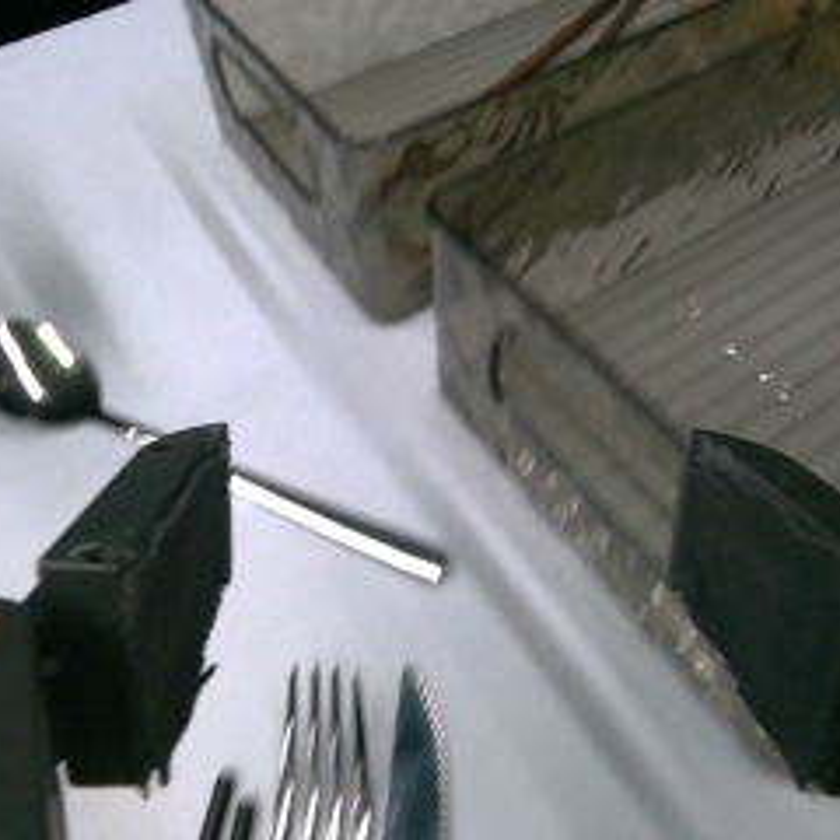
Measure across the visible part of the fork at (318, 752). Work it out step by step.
Actual size ≈ 2.2 cm
Edges: (281, 752), (365, 752)
Apparent size = 365 - 281 = 84 px
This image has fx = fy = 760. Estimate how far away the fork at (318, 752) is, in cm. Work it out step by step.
Depth = focal length × actual size / apparent size = 760 × 2.2 / 84 = 19.9 cm
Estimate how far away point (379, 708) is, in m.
0.20
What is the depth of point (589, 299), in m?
0.27
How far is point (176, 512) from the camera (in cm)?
7.7
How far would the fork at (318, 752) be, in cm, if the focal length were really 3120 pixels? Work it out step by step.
Depth = focal length × actual size / apparent size = 3120 × 2.2 / 84 = 81.7 cm
